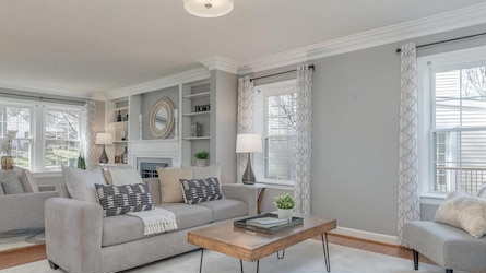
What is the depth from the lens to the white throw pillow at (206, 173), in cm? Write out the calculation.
Opposite edges: (192, 172), (221, 172)
Actual size across the line of sight ≈ 37.4 cm
Apparent size = 221 − 192 = 29 px
Focal length ≈ 330 px
Distance from the camera = focal length × actual size / apparent size = 330 × 37.4 / 29 = 425.6 cm
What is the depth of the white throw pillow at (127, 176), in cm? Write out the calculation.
Opposite edges: (110, 176), (140, 175)
Actual size across the line of sight ≈ 31.5 cm
Apparent size = √((140 − 110)² + (176 − 175)²) = 30 px
Distance from the camera = focal length × actual size / apparent size = 330 × 31.5 / 30 = 346.5 cm
